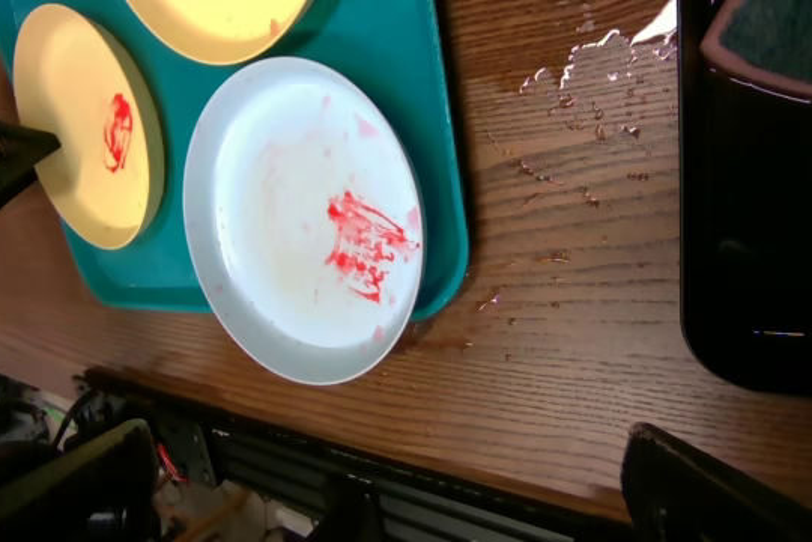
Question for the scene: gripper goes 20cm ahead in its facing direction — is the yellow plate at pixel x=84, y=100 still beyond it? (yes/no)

Yes.

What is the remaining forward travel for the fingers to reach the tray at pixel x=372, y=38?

Roughly 20.4cm.

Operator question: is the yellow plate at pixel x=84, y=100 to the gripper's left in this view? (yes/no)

Yes.

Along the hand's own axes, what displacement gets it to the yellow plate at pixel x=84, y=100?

25.1cm left, 3.2cm up, 34.6cm forward.

